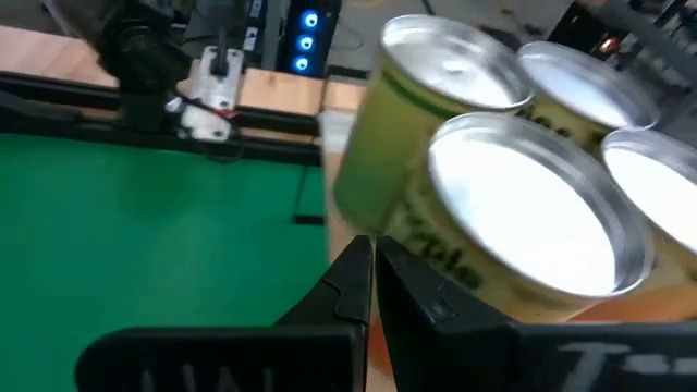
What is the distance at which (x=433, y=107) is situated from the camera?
12.7 centimetres

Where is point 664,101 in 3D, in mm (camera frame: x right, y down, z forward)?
(2373, -674, 2596)

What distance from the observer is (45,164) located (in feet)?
1.106

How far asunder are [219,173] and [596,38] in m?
3.189

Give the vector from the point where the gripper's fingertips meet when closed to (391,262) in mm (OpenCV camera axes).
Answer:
(1, -2, -25)

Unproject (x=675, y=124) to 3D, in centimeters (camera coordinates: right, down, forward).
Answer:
(229.1, -47.1, 242.4)

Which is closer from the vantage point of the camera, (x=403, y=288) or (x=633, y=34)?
(x=403, y=288)

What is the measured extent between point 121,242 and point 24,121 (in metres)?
0.170

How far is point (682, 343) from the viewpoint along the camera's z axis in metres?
0.034

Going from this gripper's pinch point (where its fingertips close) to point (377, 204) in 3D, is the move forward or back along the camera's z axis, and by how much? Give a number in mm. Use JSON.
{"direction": "forward", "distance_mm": 60}

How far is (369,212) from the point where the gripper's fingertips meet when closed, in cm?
6.7

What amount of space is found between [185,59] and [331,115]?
0.181m

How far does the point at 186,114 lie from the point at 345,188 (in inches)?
11.01

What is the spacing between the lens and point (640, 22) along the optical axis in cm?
267.1

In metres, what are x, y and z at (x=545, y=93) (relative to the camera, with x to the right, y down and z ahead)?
(0.079, -0.039, 0.139)

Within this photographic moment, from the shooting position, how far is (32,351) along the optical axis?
24.3cm

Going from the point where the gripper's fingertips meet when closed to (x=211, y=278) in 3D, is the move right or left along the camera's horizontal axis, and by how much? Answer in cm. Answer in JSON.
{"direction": "left", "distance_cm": 12.6}

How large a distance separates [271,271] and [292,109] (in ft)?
0.770

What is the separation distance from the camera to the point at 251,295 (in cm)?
30.6

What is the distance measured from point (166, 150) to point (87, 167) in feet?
0.240

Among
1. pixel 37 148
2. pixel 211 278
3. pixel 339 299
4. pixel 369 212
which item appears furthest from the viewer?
pixel 37 148

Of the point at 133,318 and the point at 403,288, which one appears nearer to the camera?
the point at 403,288

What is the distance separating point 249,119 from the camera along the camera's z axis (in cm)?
41.6

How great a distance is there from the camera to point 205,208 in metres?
0.350

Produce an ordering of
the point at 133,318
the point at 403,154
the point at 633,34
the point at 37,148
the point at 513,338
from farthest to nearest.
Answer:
the point at 633,34 → the point at 37,148 → the point at 133,318 → the point at 403,154 → the point at 513,338

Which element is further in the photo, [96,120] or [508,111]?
[96,120]

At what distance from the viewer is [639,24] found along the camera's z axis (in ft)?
8.707
